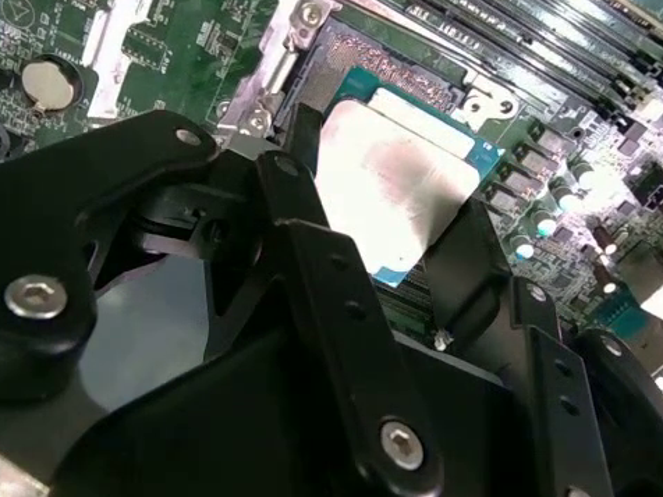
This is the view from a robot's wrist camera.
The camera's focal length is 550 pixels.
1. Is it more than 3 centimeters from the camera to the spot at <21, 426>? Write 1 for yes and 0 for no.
1
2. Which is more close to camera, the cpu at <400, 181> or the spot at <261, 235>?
spot at <261, 235>
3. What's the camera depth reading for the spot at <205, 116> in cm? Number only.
22
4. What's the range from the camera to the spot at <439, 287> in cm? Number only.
15
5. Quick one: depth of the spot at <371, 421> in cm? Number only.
7
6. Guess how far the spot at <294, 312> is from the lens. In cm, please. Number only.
8
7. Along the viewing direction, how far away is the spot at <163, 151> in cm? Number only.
10
